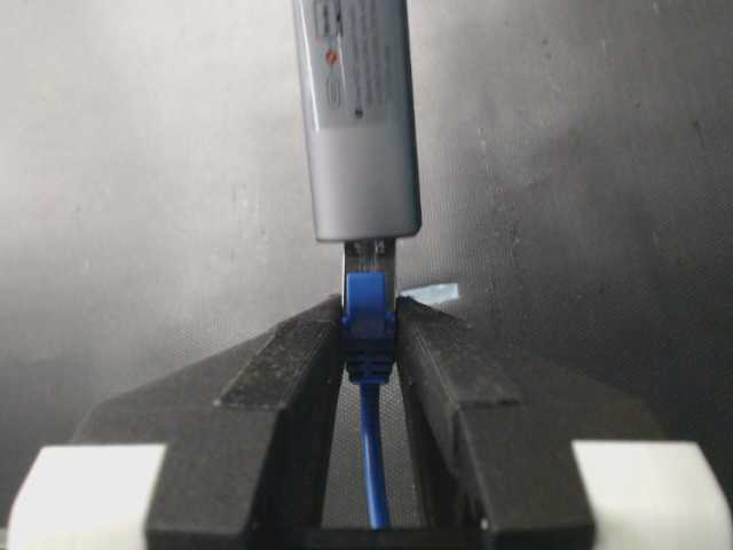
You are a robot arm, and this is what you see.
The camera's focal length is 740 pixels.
The picture puts point (x=629, y=225) at a depth of 23 cm.
The picture puts point (x=344, y=410) at a depth of 22 cm.
The picture puts point (x=221, y=315) at a depth of 24 cm.
The picture puts point (x=222, y=209) at a depth of 26 cm.
The picture puts point (x=719, y=464) at a depth of 20 cm.
The picture puts point (x=132, y=32) at a depth of 30 cm.
The z-distance from the camera to point (x=127, y=355) is 25 cm.
The actual distance between point (x=719, y=464) and point (x=344, y=410) is close to 10 cm.
